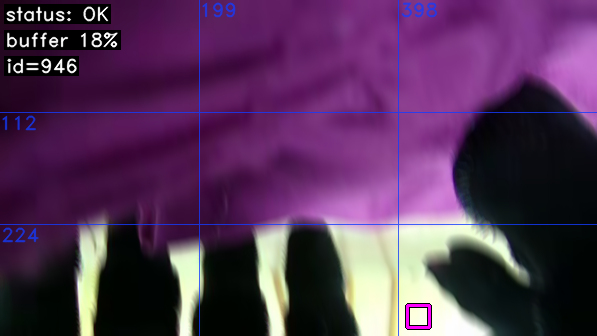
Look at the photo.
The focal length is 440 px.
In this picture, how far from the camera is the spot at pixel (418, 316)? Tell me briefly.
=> Roughly 0.602 metres from the viewpoint.
